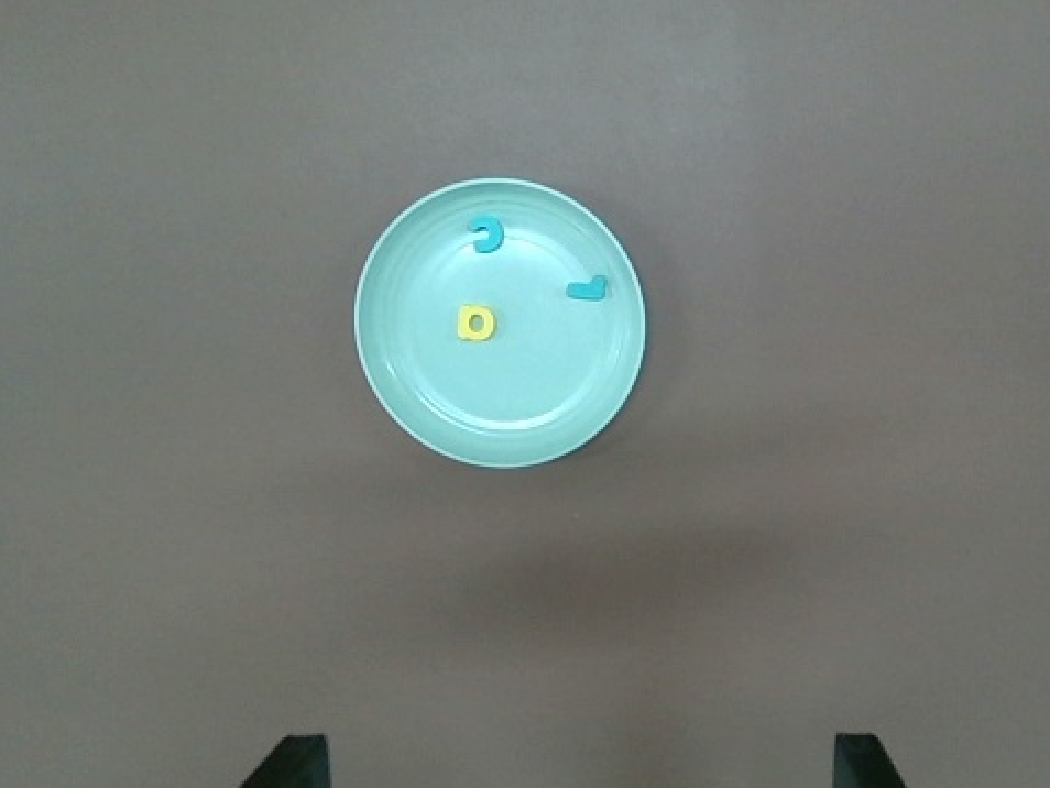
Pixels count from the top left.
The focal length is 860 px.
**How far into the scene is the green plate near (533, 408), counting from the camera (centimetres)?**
Approximately 61.2 centimetres.

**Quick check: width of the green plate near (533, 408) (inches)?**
Best guess: 7.8 inches.

